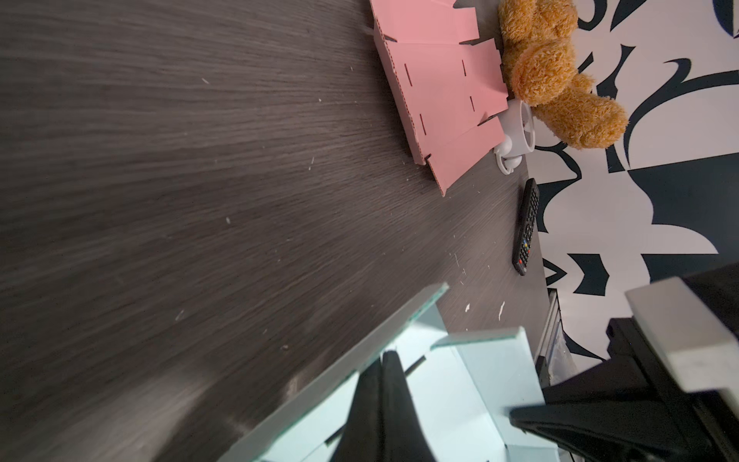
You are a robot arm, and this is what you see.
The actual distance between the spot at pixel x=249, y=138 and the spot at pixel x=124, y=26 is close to 5.7 centimetres.
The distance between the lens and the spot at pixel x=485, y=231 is 35.9 centimetres.
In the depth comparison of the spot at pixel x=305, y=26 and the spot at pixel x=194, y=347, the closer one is the spot at pixel x=194, y=347.
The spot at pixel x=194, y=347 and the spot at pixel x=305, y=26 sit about 18.1 centimetres from each other.
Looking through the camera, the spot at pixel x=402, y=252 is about 22.3 centimetres away.
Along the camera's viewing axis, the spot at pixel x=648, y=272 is 53.0 centimetres out.
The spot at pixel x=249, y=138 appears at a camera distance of 13.7 centimetres.
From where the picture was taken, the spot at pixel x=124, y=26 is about 10.4 centimetres away.
